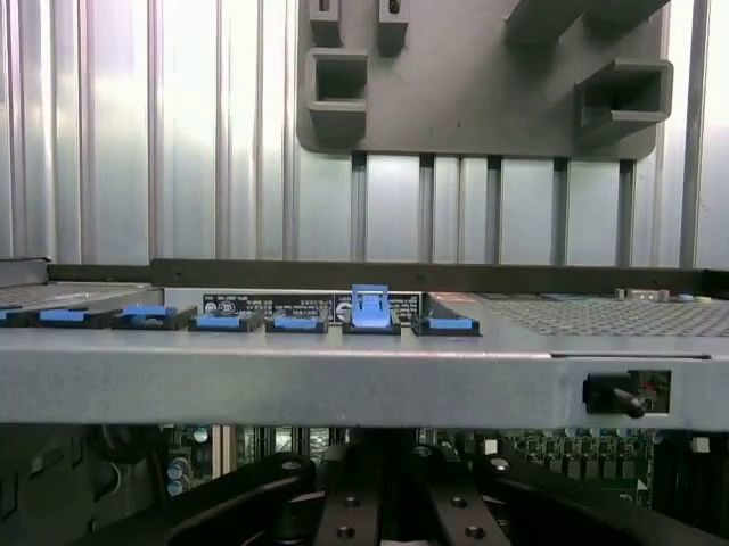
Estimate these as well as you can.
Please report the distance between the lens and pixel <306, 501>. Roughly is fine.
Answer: ~4 inches
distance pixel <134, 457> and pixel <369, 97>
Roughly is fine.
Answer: ~9 inches
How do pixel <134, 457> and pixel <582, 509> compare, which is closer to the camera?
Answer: pixel <582, 509>
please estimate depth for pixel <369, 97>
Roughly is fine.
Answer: ~10 inches
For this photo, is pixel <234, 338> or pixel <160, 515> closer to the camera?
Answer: pixel <160, 515>
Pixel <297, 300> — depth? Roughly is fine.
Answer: ~10 inches
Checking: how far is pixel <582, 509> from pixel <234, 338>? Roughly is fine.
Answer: ~3 inches
